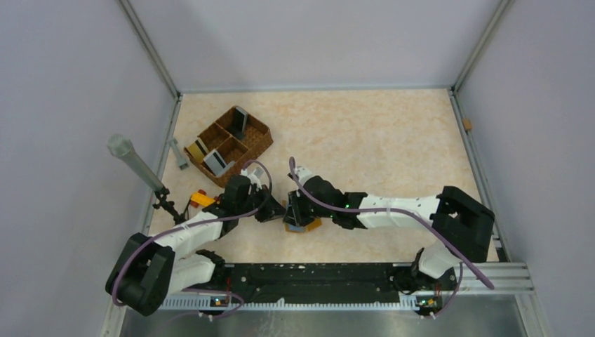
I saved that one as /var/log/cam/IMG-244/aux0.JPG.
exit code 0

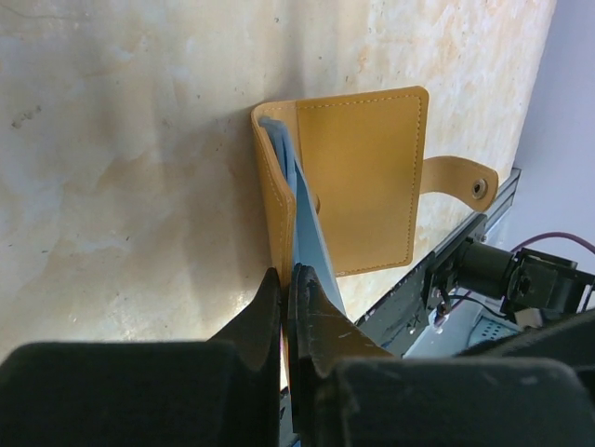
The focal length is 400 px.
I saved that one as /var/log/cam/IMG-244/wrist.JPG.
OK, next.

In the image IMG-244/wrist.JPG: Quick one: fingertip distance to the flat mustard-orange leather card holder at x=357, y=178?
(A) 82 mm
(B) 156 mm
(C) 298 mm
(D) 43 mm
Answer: (A)
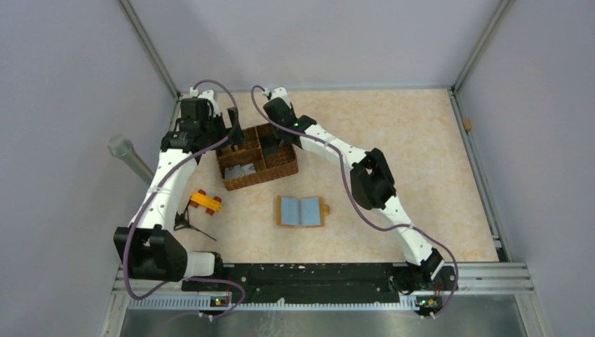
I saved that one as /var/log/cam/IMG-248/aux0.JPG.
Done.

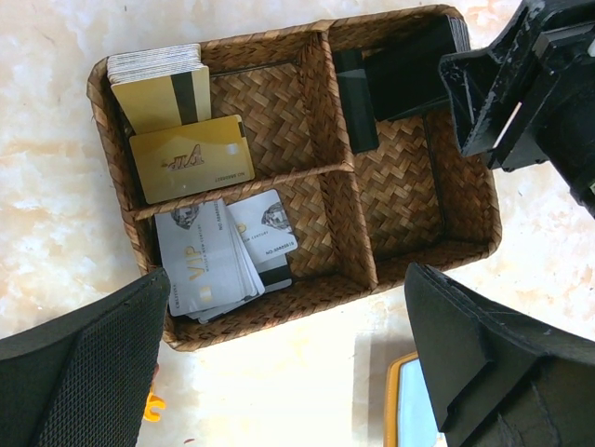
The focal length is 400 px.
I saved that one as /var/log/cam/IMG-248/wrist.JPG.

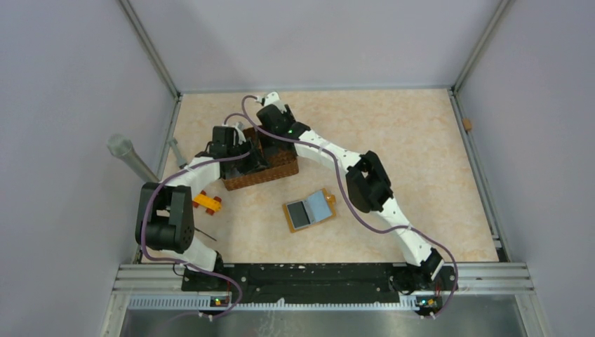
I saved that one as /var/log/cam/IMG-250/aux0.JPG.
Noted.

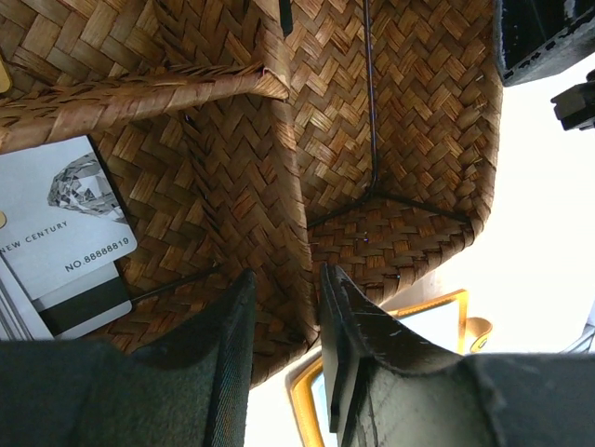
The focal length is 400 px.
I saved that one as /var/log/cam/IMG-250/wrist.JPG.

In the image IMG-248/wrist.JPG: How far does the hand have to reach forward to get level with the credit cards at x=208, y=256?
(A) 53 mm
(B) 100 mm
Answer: (B)
